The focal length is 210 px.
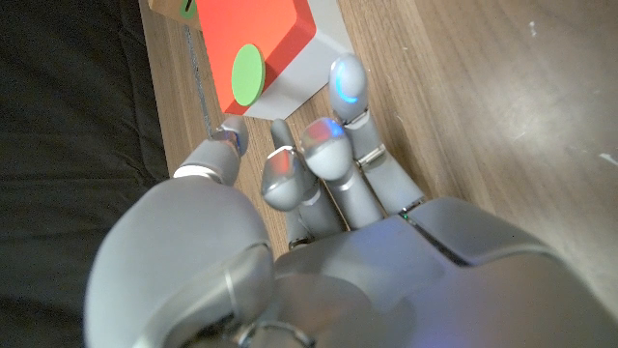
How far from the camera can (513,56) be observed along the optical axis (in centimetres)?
13.4

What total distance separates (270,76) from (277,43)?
31 millimetres

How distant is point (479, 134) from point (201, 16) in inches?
11.01

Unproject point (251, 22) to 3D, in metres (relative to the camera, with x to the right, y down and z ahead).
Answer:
(-0.043, -0.119, 0.177)

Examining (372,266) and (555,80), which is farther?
(555,80)

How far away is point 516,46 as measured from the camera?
5.22 inches

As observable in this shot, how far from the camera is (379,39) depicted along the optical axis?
0.19 metres

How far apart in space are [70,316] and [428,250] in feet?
2.15

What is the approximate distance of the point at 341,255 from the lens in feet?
0.23

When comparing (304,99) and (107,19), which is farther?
(107,19)

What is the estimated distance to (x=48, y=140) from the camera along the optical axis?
45.8cm

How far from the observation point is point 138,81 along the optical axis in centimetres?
60.3

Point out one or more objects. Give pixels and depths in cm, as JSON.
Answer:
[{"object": "red-topped white box", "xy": [266, 41], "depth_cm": 16.7}, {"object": "green coin", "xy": [247, 72], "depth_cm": 17.8}]

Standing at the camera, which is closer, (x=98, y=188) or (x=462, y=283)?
(x=462, y=283)

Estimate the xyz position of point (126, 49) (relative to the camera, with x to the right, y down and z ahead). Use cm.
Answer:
(-49.9, -33.6, 60.6)

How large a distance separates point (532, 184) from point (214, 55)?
0.28m

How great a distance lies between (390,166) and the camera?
9.9 cm

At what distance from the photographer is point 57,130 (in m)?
0.47
